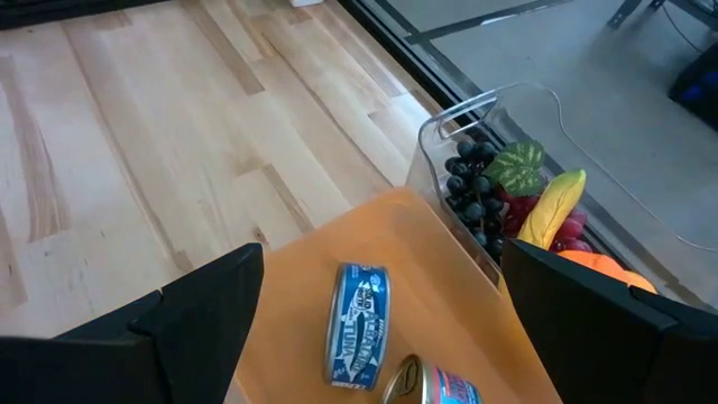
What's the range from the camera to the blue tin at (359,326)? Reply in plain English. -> Around 22.3 centimetres.
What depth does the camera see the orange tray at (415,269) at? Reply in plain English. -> Somewhere near 33.9 centimetres.
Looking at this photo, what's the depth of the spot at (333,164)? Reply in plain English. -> The camera is 38.8 centimetres from the spot at (333,164).
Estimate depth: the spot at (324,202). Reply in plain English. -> 36.2 centimetres from the camera.
